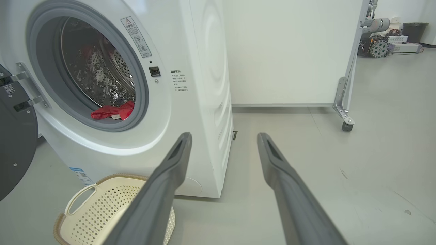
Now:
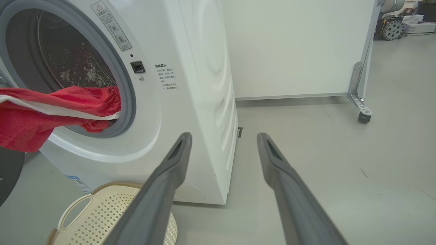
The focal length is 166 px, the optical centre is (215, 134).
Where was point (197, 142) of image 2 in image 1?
[198, 139]
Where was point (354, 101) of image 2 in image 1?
[339, 111]
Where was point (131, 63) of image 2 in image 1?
[149, 68]
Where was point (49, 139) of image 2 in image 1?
[60, 131]
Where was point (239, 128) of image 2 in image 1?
[234, 131]
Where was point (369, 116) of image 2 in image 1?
[351, 125]
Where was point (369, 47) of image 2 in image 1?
[353, 64]
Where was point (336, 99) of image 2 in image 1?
[323, 109]
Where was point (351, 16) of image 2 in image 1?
[337, 36]
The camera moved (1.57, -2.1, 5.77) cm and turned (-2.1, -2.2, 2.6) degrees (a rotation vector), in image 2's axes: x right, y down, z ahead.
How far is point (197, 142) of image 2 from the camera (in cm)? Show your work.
Same point in image 1: (198, 139)
Lens distortion: small
Corrected for the turn = (198, 139) rotated by (2.1, 2.2, -2.6) degrees = (205, 134)
Disparity in x = 205 - 197 = 8 px, too small to triangulate
Depth ≈ 35.4 cm
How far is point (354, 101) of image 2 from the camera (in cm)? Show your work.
Same point in image 1: (339, 111)
Lens distortion: too large to triangulate
Depth ≈ 76.0 cm
